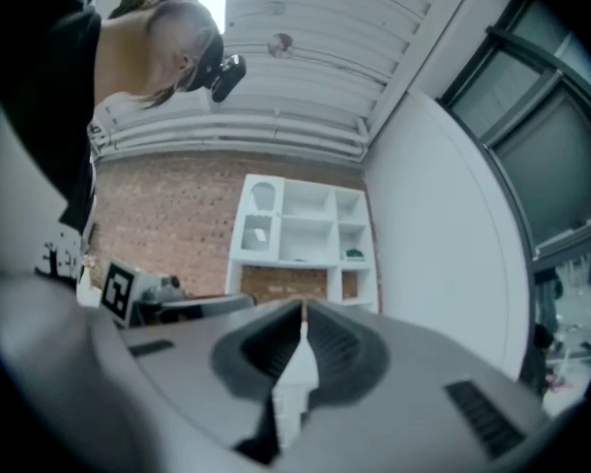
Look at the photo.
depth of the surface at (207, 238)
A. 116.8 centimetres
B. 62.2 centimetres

A

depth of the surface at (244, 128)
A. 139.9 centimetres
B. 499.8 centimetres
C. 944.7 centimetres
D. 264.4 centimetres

A

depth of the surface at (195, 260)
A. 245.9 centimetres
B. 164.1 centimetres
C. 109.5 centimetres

C

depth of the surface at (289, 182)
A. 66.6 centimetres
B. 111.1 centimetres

B

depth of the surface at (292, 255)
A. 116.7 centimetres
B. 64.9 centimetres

A

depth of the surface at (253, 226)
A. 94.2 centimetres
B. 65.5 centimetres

A

